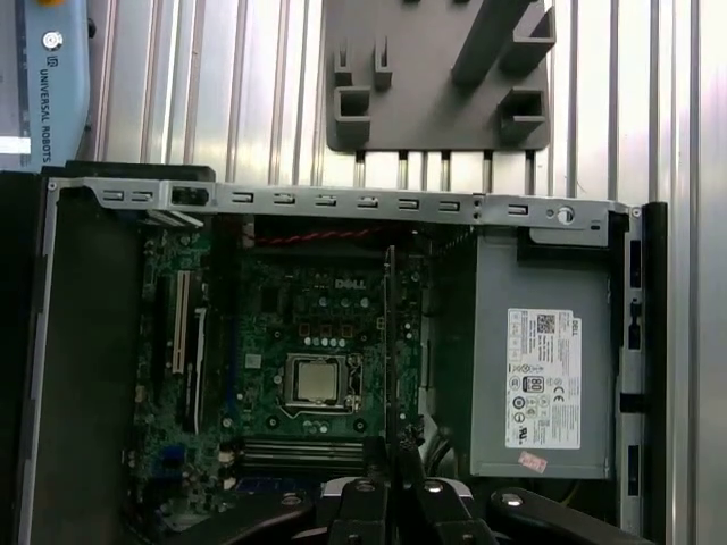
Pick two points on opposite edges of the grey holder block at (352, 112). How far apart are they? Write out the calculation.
Actual size ≈ 4.9 cm
Edges: (352, 86), (352, 144)
Size in pixels = 144 − 86 = 58 px
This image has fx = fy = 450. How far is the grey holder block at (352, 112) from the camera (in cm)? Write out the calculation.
Depth = focal length × actual size ÷ size in pixels = 450 × 4.9 ÷ 58 = 38.0 cm
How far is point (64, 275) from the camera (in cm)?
25.6
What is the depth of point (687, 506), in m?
0.40
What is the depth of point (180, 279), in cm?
37.8
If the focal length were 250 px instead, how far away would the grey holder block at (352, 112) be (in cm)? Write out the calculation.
Depth = focal length × actual size ÷ size in pixels = 250 × 4.9 ÷ 58 = 21.1 cm
